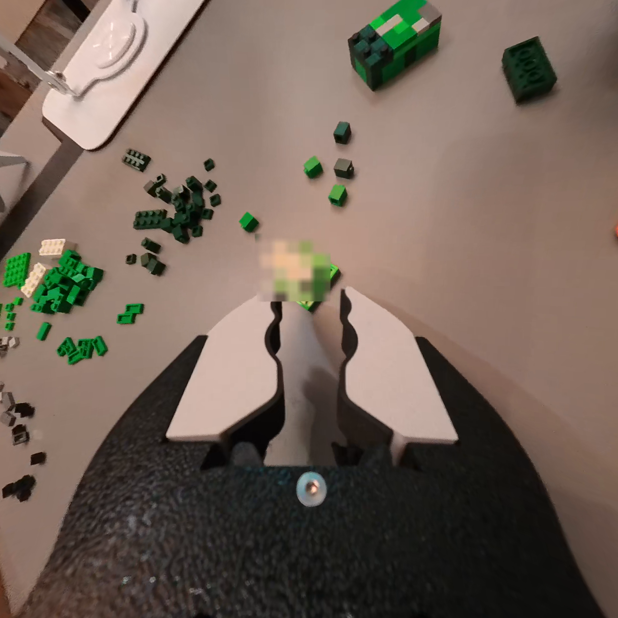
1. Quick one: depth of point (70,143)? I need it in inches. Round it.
about 12 inches
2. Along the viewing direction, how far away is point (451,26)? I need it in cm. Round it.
about 17 centimetres
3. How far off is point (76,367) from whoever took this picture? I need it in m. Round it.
about 0.22 metres
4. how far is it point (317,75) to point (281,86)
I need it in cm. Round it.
about 3 centimetres
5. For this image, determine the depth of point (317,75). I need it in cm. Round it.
about 20 centimetres
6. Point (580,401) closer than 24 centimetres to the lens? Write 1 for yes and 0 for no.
1
